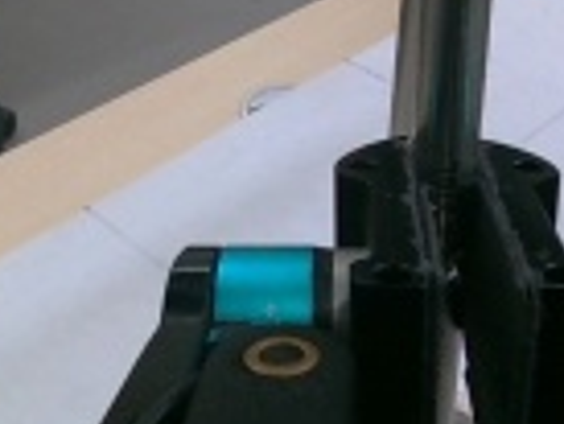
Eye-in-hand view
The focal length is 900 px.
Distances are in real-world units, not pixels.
(1) Please compute the straight-line distance between the spot at pixel (314, 67) and the spot at pixel (22, 63).
Solution: Approx. 126.8 centimetres
(2) Please compute the straight-line distance between the spot at pixel (401, 294) and the spot at pixel (174, 364).
Solution: Approx. 2.1 centimetres
(3) Please compute the straight-line distance between the spot at pixel (6, 183) and the spot at pixel (47, 207).
Solution: Approx. 3.3 centimetres
(4) Which sits closer to the camera, the spot at pixel (174, 364) or the spot at pixel (22, 63), in this frame?
Solution: The spot at pixel (174, 364)
(5) Tell me the distance from the camera to the spot at pixel (314, 67).
Solution: Approx. 59.7 centimetres
